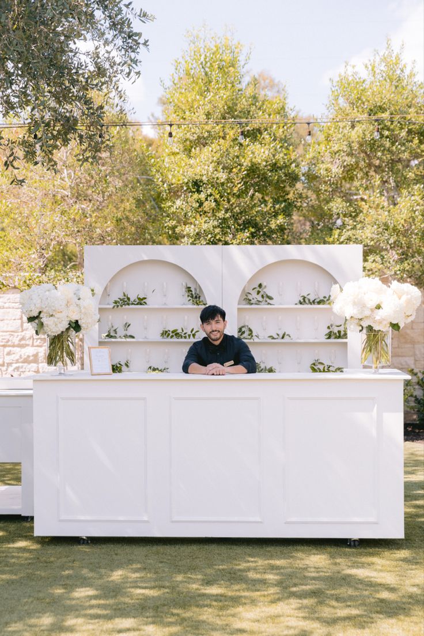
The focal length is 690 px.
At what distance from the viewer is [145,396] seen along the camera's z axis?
13.1 ft

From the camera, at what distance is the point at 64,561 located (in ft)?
12.1

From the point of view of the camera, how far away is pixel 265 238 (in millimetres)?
9164

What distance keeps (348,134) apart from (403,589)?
625 centimetres

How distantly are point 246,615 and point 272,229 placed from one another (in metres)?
6.62

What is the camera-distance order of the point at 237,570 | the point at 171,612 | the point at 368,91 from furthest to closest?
1. the point at 368,91
2. the point at 237,570
3. the point at 171,612

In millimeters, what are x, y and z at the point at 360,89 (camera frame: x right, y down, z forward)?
(1798, -2776, 8305)

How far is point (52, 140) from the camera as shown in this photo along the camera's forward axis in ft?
16.0

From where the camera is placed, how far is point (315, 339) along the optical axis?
6.58 metres

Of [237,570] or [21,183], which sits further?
[21,183]

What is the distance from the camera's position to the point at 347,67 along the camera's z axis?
337 inches

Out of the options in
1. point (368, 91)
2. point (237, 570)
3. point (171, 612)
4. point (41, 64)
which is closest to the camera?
point (171, 612)

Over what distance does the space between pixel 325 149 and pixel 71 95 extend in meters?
4.53

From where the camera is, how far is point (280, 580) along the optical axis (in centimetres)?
337

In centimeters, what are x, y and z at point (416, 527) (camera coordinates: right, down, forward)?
(129, 132, 432)

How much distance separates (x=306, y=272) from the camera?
6723 mm

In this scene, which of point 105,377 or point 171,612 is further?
point 105,377

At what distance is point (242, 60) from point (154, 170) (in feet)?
6.30

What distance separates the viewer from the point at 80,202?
351 inches

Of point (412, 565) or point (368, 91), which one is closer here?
point (412, 565)

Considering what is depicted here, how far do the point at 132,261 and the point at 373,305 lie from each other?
3045mm

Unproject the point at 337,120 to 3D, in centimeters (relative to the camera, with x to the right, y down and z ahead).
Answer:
(154, -242, 840)

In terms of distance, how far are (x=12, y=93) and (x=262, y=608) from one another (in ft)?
11.9
